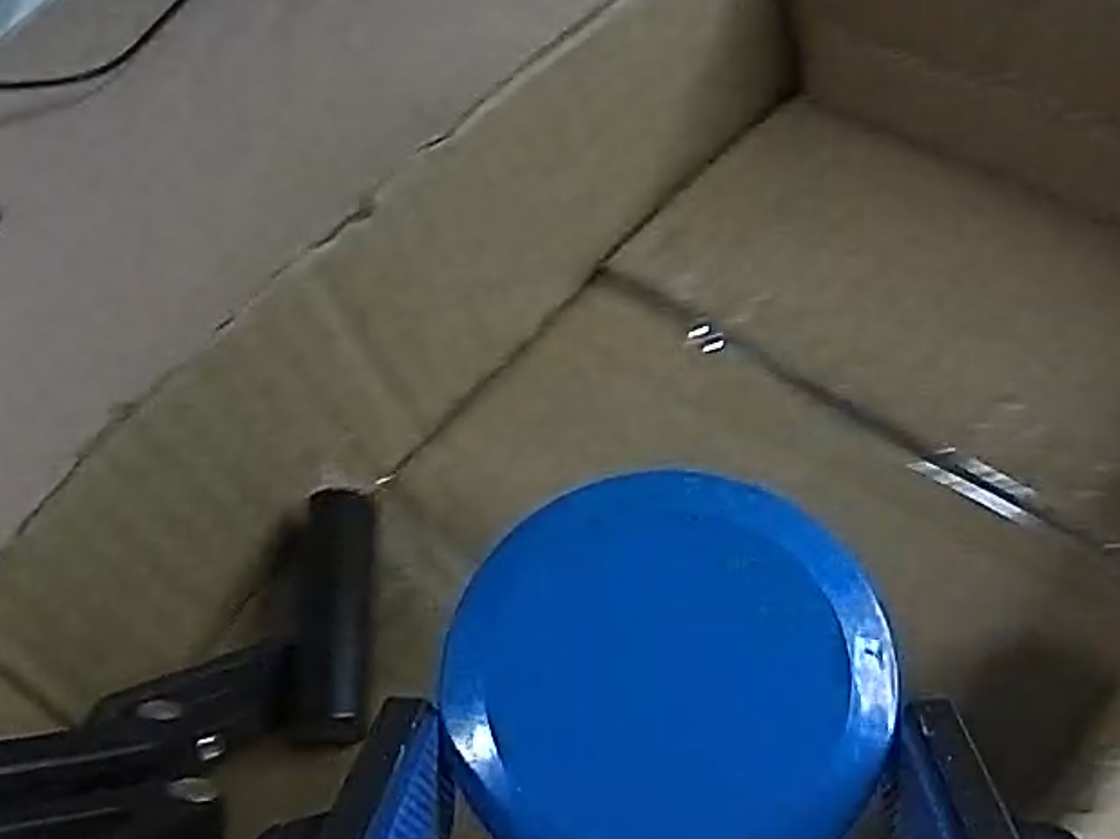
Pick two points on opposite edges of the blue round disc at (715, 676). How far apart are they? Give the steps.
Real size ≈ 4.7 cm
Endpoints: (459, 762), (887, 620)
Size in the image = √((887 - 459)² + (762 - 620)²) = 451 px
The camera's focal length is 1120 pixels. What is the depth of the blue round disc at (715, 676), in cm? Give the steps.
Distance = focal length × real size / size in the image = 1120 × 4.7 / 451 = 11.7 cm
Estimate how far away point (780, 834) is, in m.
0.108
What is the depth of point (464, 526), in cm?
23.9
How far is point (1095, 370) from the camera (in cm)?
22.9
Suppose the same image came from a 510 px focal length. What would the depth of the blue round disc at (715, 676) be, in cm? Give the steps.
Distance = focal length × real size / size in the image = 510 × 4.7 / 451 = 5.3 cm
